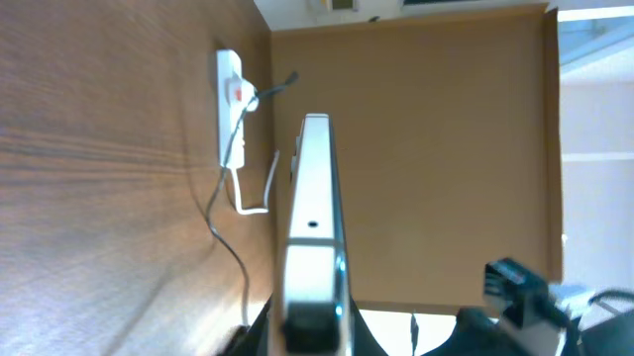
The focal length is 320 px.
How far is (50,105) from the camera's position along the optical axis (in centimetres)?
24.5

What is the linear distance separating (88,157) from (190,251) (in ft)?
0.70

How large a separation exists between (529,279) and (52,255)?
1.214 ft

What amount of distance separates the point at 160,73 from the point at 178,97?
4.5 centimetres

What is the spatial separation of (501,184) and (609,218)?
139.0cm

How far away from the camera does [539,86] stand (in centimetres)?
88.4

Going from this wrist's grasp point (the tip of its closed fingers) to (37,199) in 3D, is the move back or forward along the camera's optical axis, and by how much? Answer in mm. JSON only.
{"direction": "forward", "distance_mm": 137}

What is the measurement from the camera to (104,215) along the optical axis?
11.64 inches

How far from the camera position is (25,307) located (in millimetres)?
223

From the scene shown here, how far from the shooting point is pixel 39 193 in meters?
0.23

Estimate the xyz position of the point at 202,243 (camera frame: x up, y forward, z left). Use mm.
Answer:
(-99, 489, 175)

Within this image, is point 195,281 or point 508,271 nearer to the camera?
point 508,271

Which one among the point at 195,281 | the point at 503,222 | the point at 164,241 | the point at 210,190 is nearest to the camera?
the point at 164,241

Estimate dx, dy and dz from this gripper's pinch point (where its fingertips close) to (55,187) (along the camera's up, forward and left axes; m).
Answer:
(0.027, 0.153, 0.203)

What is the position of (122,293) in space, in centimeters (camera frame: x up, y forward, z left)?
(-11.4, 31.6, 19.4)

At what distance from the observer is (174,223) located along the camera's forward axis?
0.41m

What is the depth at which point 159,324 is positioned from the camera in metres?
0.38

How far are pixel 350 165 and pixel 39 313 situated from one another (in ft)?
2.58

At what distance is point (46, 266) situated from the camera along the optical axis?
23.8 cm

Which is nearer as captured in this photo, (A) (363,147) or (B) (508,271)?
(B) (508,271)

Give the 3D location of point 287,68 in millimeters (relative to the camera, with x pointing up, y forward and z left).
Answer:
(335, 978, 91)

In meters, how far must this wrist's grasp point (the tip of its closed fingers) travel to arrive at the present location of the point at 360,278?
0.89

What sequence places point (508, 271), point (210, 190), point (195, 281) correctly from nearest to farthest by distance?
point (508, 271) → point (195, 281) → point (210, 190)

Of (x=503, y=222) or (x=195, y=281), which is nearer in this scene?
(x=195, y=281)

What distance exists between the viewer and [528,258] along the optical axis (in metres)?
0.88

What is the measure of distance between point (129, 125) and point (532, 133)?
3.177ft

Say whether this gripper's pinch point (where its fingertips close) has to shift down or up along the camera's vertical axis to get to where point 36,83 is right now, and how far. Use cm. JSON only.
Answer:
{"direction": "up", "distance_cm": 10.4}
